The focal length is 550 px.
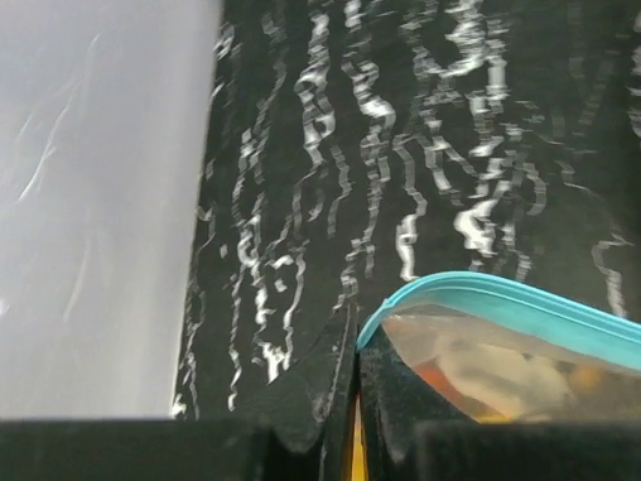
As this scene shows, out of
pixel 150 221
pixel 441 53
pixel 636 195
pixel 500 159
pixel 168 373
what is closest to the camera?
pixel 636 195

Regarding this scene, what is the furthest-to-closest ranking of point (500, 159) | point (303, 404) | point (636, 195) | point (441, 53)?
point (441, 53), point (500, 159), point (636, 195), point (303, 404)

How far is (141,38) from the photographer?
52.2 cm

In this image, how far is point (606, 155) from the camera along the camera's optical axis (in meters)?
0.365

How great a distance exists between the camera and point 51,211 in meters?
0.425

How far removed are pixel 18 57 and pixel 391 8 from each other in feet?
0.984

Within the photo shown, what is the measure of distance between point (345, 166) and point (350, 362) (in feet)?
1.194

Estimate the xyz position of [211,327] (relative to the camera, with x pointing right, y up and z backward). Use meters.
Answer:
(-0.092, -0.075, -0.472)

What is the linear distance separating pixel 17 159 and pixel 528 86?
0.377 m

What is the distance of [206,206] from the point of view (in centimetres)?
51.4

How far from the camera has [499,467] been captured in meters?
0.031

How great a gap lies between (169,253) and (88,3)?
0.718 feet

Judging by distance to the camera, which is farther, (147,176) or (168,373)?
(147,176)

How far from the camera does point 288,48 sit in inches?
20.77

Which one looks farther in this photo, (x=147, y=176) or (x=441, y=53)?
(x=147, y=176)

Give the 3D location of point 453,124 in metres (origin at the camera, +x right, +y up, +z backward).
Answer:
(0.105, 0.091, -0.425)

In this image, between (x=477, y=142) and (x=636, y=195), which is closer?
(x=636, y=195)

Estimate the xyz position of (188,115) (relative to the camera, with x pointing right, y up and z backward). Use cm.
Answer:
(-12.7, 12.2, -54.9)

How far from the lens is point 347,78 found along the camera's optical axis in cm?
48.4

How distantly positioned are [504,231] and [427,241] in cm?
5.7

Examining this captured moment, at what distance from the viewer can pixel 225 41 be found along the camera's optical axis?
56.8 cm

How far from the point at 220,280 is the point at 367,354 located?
0.384m

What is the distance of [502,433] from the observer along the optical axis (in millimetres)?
32
